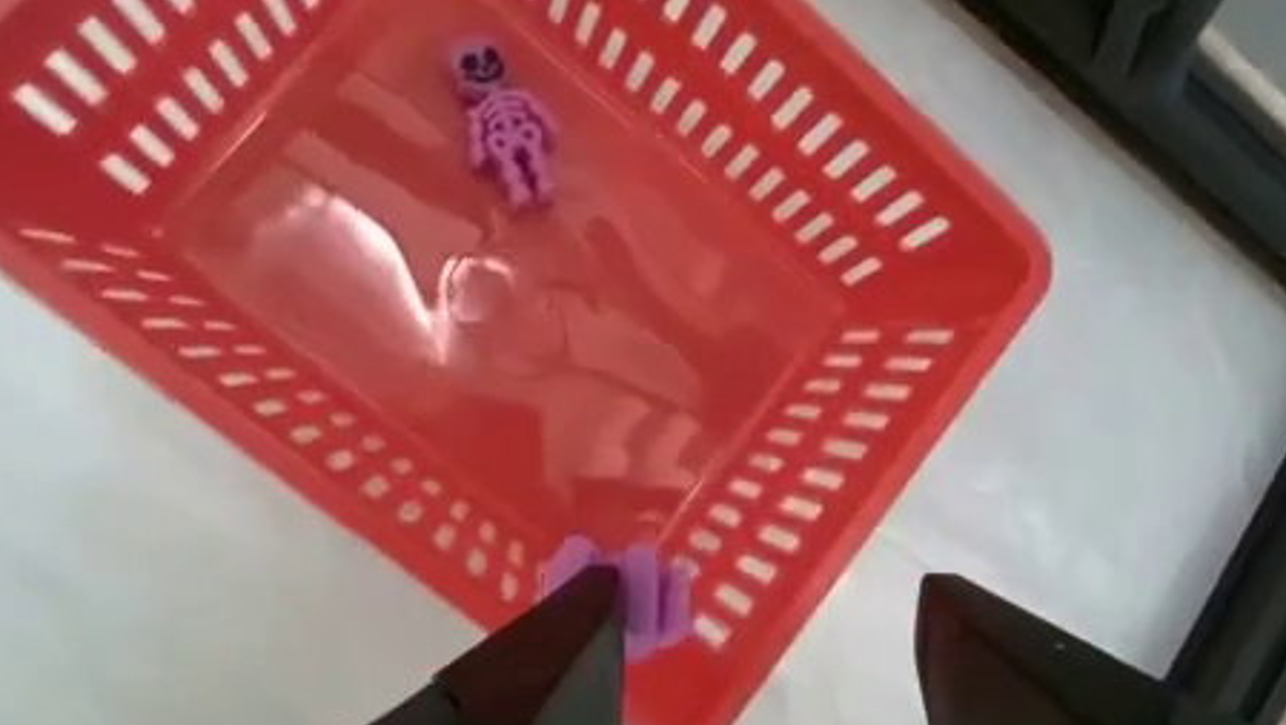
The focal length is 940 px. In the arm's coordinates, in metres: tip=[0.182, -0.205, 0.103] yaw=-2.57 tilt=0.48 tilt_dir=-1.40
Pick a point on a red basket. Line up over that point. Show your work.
Red basket: at (674, 359)
Spot straight below the gripper: (633, 567)
Gap right in the image ≈ 0.008 m
Gap up in the image ≈ 0.047 m
Image right, in the arm's axes = (cos(yaw), sin(yaw)) = (cos(-2.57), sin(-2.57)) = (-0.841, -0.541)
Image up, in the arm's axes = (-sin(yaw), cos(yaw)) = (0.541, -0.841)
Move = gap right × image right + gap up × image up = 0.008 × (-0.841, -0.541) + 0.047 × (0.541, -0.841) = (0.019, -0.044) m
Target = tip + move = (0.182, -0.205) + (0.019, -0.044) = (0.201, -0.249) m
Distance to move = √(0.019² + (-0.044)²) = 0.048 m
Already lined up (within 0.02 m)? 0.048 ≥ 0.02, so no
